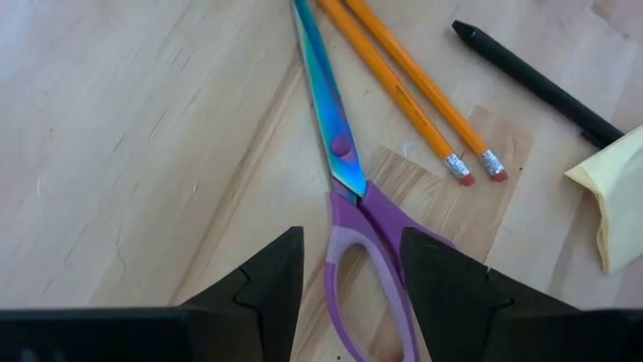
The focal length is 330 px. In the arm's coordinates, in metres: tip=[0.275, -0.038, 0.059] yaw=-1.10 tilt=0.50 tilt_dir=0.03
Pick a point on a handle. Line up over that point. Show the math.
Handle: at (367, 255)
Where the gripper would land: (319, 233)
Gap right in the image ≈ 0.025 m
Gap up in the image ≈ -0.013 m
Image right, in the arm's axes = (cos(yaw), sin(yaw)) = (cos(-1.10), sin(-1.10)) = (0.454, -0.891)
Image up, in the arm's axes = (-sin(yaw), cos(yaw)) = (0.891, 0.454)
Move = gap right × image right + gap up × image up = 0.025 × (0.454, -0.891) + (-0.013) × (0.891, 0.454) = (0.000, -0.028) m
Goal = tip + move = (0.275, -0.038) + (0.000, -0.028) = (0.275, -0.066) m
Distance to move = √(0.000² + (-0.028)²) = 0.028 m
Lined up before moving (within 0.02 m)? 0.028 ≥ 0.02, so no
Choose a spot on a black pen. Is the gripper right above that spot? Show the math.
Black pen: at (531, 85)
Where the gripper would land: (319, 233)
Gap right in the image ≈ 0.123 m
Gap up in the image ≈ 0.082 m
Image right, in the arm's axes = (cos(yaw), sin(yaw)) = (cos(-1.10), sin(-1.10)) = (0.454, -0.891)
Image up, in the arm's axes = (-sin(yaw), cos(yaw)) = (0.891, 0.454)
Move = gap right × image right + gap up × image up = 0.123 × (0.454, -0.891) + 0.082 × (0.891, 0.454) = (0.129, -0.072) m
Goal = tip + move = (0.275, -0.038) + (0.129, -0.072) = (0.404, -0.110) m
Distance to move = √(0.129² + (-0.072)²) = 0.148 m
Lined up (within 0.02 m)? 0.148 ≥ 0.02, so no
